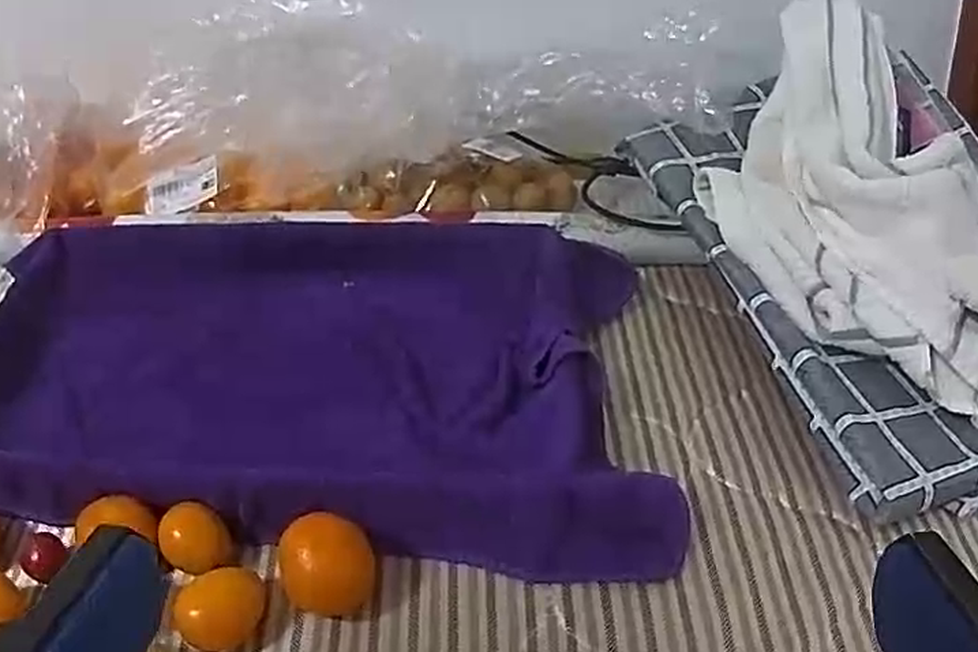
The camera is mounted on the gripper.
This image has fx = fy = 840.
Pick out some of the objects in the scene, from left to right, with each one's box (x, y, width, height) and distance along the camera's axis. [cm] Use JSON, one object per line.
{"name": "red fruit", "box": [18, 529, 52, 56], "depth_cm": 31.6}
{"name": "orange fruit", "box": [157, 501, 78, 75], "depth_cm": 32.4}
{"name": "orange fruit", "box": [276, 512, 102, 106], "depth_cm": 30.7}

